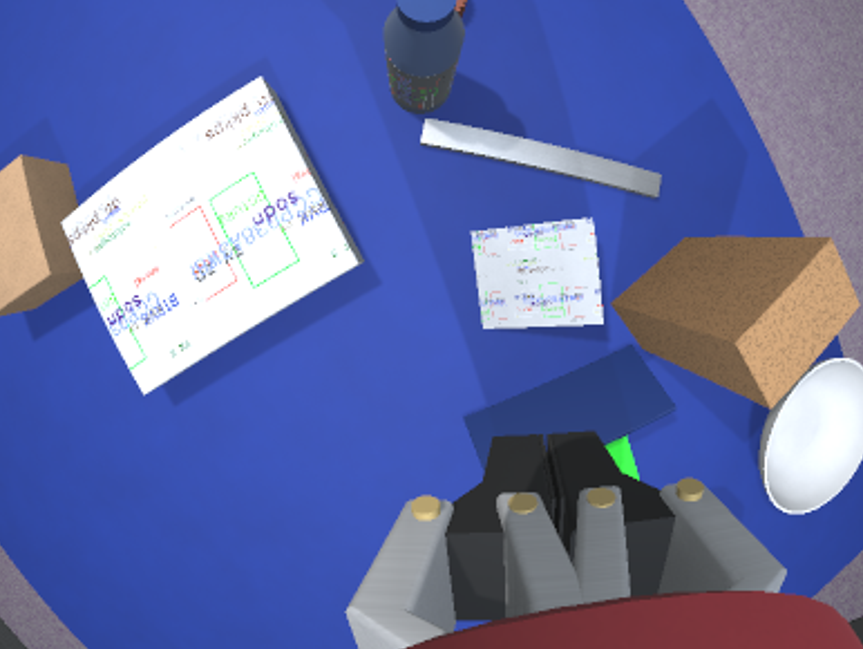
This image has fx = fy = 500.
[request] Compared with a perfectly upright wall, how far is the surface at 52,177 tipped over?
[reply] approx. 0°
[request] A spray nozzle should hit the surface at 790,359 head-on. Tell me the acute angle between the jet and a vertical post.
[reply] approx. 0°
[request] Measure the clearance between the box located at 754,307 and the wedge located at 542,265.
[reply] approx. 2.7cm
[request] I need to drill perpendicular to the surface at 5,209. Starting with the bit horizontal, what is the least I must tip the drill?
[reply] approx. 90°
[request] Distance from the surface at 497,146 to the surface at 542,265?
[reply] approx. 9.5cm
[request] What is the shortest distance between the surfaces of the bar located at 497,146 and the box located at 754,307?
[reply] approx. 4.5cm
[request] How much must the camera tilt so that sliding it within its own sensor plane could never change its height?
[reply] approx. 9°
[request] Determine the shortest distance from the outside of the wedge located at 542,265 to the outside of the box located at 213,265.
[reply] approx. 8.3cm
